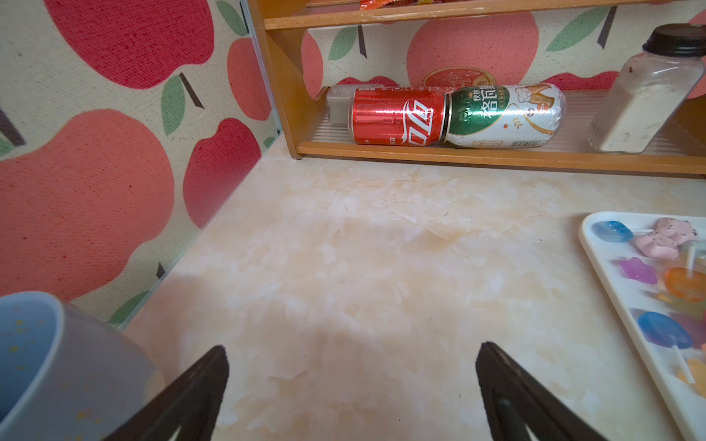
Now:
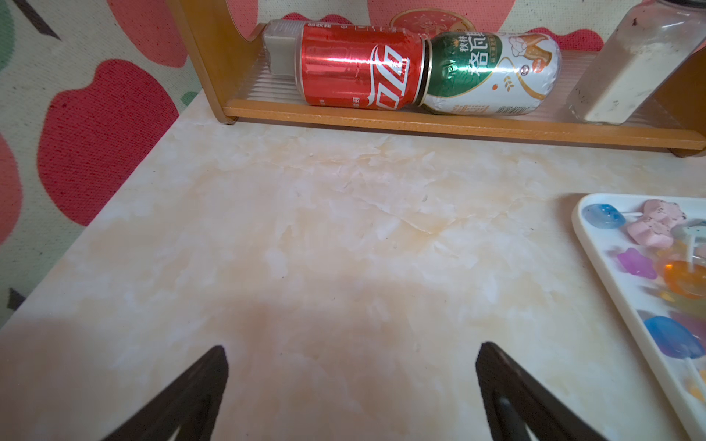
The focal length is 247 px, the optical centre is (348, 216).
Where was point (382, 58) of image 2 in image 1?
[412, 109]
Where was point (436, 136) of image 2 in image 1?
[461, 166]
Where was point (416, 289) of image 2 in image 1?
[433, 278]
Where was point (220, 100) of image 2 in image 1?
[295, 142]
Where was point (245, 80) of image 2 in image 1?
[311, 127]
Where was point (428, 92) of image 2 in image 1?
[450, 131]
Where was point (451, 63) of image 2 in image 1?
[467, 110]
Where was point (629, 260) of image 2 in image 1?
[630, 267]
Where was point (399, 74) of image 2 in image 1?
[425, 120]
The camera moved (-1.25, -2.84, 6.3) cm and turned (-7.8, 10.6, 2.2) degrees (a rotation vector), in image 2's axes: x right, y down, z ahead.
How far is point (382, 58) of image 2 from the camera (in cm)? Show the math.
Match in image 1: (412, 109)
Lens distortion: small, but non-square pixels can throw off triangulation
Estimated depth ≈ 21.1 cm
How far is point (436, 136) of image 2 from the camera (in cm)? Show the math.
Match in image 1: (461, 166)
Lens distortion: small
Without the rotation = (461, 166) rotated by (7.8, -10.6, -2.2) degrees = (410, 131)
Disparity in x = 410 - 436 = -26 px
Pixels from centre = 410 - 348 = 62 px
Depth = (focal length · move right - pixels from centre · move ahead) / disparity = (247 · (-1.25) - 62 · 6.3) / (-26) = (-308.75 - 390.6) / (-26) = -699.35 / (-26) = 26.9 cm
